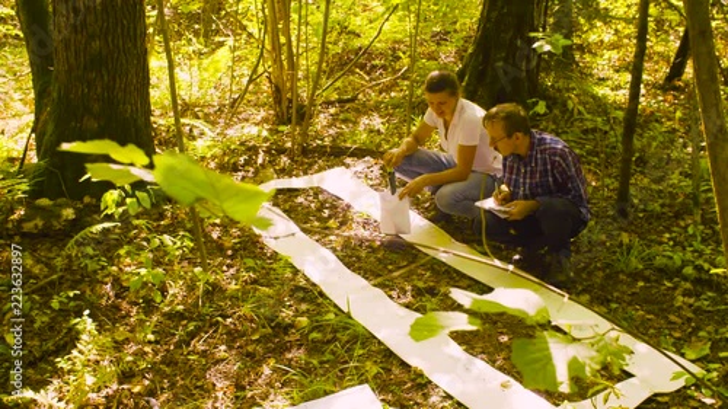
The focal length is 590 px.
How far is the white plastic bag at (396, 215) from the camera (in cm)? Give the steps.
Endpoints: (387, 190), (387, 234)
Real size ≈ 25.2 cm
Size in the image = 234 - 190 = 44 px
Depth = focal length * real size / size in the image = 590 * 25.2 / 44 = 337.9 cm
